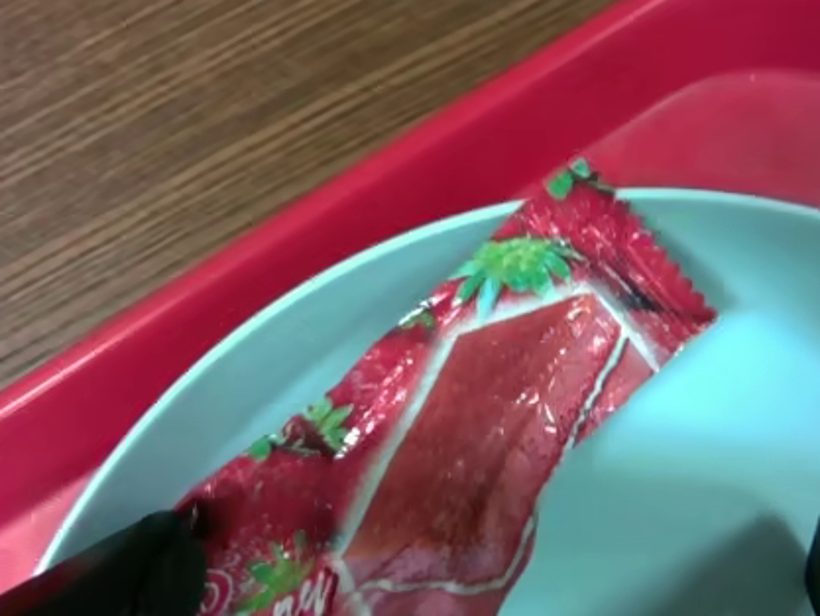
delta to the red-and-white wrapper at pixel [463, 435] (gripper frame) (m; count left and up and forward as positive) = (0.005, 0.018, 0.002)
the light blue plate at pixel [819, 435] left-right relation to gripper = right
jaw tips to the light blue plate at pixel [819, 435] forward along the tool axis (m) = 0.010
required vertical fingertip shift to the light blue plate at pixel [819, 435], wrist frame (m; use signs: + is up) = 0.013
